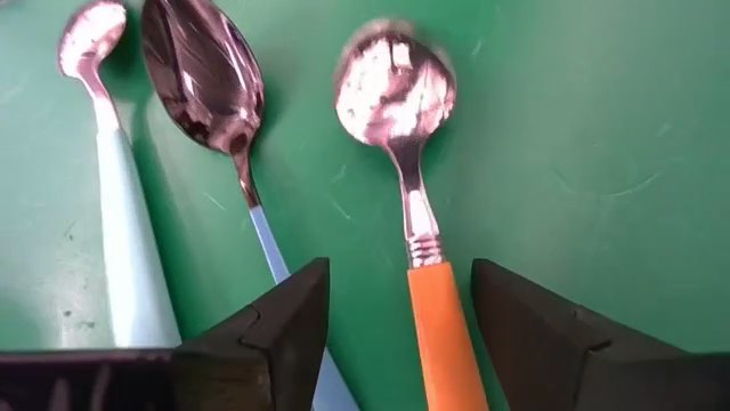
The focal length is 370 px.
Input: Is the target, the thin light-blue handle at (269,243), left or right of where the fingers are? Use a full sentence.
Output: In the photo, the thin light-blue handle at (269,243) is found to the left of the gripper.
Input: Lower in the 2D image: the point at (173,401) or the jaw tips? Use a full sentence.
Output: In the 2D image, the point at (173,401) appears lower than the jaw tips.
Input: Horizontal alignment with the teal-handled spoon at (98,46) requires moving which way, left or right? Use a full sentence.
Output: Relative to my fingers, the teal-handled spoon at (98,46) is on my left.
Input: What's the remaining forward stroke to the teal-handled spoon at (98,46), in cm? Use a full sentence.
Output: Ignoring sideways offset, the teal-handled spoon at (98,46) is ahead of the fingertips along the gripper's axis by 8.3cm.
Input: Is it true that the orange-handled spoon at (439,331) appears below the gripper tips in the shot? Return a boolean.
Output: True.
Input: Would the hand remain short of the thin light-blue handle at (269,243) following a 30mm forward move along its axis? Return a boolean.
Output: false
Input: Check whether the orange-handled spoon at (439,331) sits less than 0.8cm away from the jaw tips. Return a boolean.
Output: false
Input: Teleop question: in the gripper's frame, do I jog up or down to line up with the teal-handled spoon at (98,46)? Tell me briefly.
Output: Move the gripper up.
